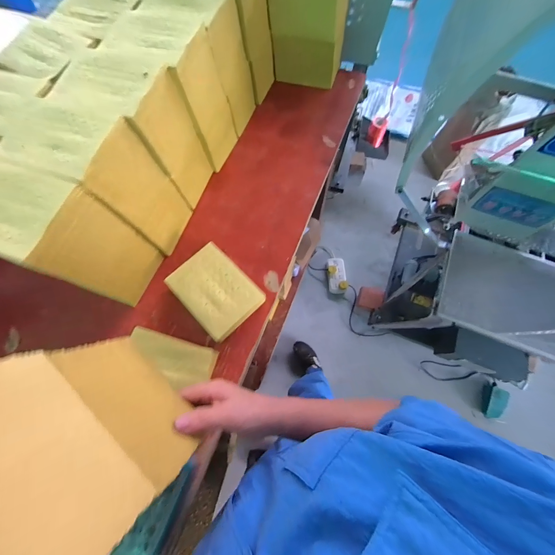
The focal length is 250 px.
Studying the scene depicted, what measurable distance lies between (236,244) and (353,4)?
68.9 centimetres

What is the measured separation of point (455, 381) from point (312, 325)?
0.731 m

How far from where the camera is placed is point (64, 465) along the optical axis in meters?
0.184

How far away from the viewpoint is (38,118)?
375 mm

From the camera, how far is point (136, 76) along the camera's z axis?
39.2 cm

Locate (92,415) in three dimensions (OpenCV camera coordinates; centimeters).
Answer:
(-16.3, 12.2, 22.3)

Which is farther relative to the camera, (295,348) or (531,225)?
(295,348)

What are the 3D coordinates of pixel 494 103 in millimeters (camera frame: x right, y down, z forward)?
(967, -777, 1127)

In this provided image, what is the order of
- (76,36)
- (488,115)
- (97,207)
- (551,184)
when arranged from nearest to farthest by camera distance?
(97,207) → (76,36) → (551,184) → (488,115)

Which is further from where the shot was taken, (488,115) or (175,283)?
(488,115)

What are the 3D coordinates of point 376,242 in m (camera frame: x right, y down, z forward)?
(0.579, -0.203, 1.485)

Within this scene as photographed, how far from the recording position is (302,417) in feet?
1.070

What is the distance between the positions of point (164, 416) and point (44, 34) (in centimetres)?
67.5

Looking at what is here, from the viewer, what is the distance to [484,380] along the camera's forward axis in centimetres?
124.8

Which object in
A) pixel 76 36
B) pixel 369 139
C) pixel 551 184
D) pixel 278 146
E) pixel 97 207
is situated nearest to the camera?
pixel 97 207

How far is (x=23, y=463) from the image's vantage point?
16.9 centimetres

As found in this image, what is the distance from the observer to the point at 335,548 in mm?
184

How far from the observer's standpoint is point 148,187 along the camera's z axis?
446 mm

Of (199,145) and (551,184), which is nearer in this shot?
(199,145)

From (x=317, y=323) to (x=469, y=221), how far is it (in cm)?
79.1

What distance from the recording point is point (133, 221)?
43.8 cm

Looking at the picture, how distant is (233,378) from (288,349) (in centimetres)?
92.1

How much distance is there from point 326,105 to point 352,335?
1.044 m
